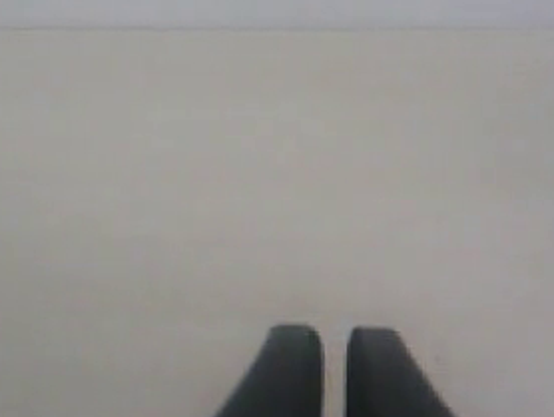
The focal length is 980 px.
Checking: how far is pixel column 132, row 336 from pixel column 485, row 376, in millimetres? 151
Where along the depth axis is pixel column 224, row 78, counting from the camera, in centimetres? 63.7
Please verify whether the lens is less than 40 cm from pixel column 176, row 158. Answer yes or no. no
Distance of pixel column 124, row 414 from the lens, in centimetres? 39.3
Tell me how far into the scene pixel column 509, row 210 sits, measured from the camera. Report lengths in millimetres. 488
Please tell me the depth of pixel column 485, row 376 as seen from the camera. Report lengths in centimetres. 39.2
